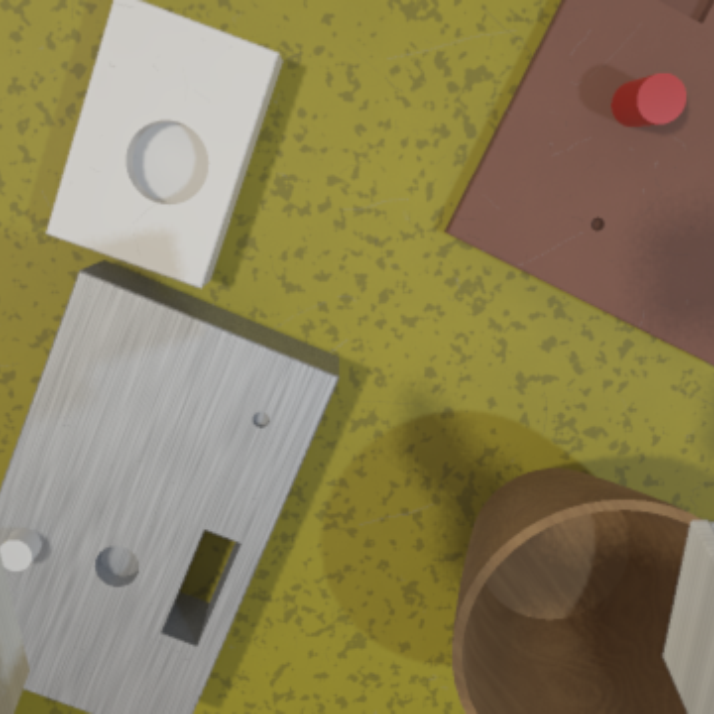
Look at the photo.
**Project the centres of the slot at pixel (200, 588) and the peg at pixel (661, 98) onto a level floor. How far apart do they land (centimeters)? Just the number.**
20.2

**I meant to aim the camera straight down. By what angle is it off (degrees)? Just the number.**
12

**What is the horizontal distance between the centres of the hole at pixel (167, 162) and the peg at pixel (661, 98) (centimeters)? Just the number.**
14.3

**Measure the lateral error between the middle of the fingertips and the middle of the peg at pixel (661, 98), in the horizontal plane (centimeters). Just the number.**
11.7

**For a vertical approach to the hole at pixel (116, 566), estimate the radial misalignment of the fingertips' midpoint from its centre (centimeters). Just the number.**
9.8

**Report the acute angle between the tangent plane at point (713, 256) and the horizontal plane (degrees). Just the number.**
0

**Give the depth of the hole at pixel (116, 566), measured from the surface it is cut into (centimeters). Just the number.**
0.8

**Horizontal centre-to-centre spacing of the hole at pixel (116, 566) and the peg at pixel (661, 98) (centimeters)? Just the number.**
21.5

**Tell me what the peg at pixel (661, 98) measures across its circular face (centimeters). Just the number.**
1.4

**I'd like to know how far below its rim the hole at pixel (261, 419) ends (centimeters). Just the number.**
0.3

